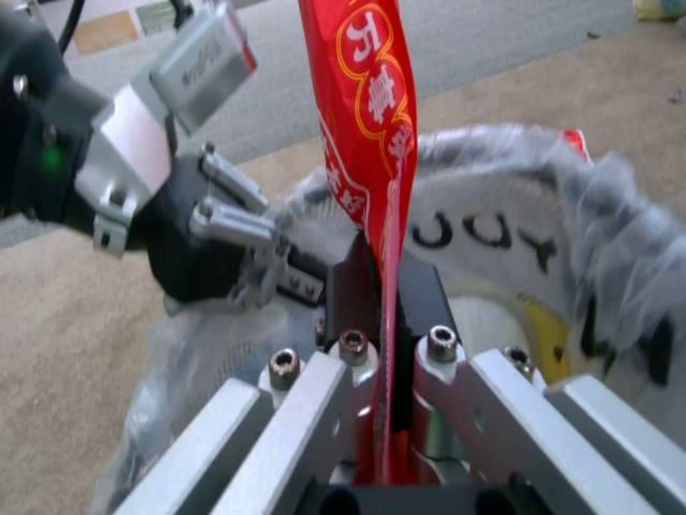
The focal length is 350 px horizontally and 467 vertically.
Q1. the depth at the point at (39, 419)? [cm] Return JSON.
A1. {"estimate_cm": 55.9}

Q2. distance camera the point at (112, 352)
[cm] Return JSON.
A2. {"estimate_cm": 62.2}

Q3. Tell me the distance from the camera to the point at (671, 126). [cm] Return JSON.
A3. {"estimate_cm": 75.9}

Q4. Of the two, the point at (540, 51) and the point at (86, 324), which one is farther back? Return JSON.
A4. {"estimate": "point at (540, 51)"}

Q5. Estimate the distance between the camera and the point at (564, 74). [cm] Return JSON.
A5. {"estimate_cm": 102.2}

Q6. How far into the scene is the point at (427, 35), counting from the camera? [cm] Return JSON.
A6. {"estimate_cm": 150.9}

